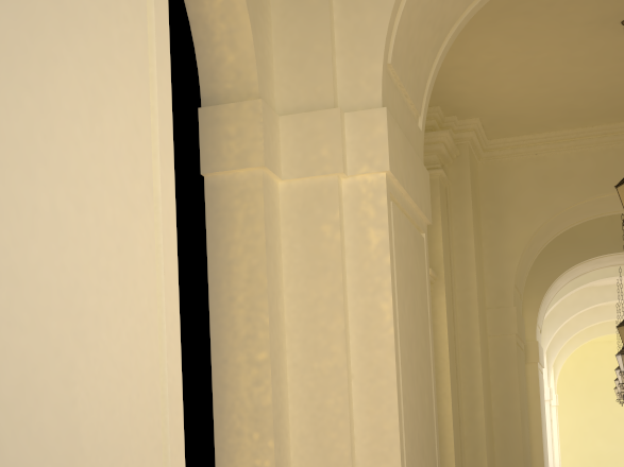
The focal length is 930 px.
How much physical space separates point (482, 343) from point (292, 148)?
7.87 meters

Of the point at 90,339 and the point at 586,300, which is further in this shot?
the point at 586,300

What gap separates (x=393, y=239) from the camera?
20.5 feet

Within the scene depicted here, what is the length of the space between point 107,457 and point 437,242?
10.7 metres

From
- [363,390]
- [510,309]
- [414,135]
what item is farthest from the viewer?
[510,309]

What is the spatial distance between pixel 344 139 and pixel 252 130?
63cm

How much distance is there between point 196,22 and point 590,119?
9078 mm

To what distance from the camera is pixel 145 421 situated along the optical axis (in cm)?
269

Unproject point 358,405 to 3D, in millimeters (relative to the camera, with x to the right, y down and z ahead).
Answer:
(297, 1105, 5926)

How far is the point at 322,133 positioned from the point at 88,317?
3.93 m

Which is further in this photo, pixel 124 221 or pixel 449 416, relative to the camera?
pixel 449 416

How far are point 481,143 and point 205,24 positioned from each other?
8.84m

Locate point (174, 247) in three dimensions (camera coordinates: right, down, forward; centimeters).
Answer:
(-44, 5, 305)

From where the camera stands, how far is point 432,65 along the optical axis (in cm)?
758

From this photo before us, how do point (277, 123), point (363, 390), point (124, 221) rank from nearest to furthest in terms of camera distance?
point (124, 221) < point (363, 390) < point (277, 123)

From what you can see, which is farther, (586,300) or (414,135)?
(586,300)

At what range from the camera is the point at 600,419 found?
38.3 m

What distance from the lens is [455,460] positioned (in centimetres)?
1225

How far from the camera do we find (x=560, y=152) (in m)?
14.5

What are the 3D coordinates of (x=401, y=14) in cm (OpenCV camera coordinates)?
(62, -146, 665)

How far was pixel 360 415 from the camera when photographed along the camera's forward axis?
19.4 ft

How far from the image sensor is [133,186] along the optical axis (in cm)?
285

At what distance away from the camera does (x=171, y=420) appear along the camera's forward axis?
285cm
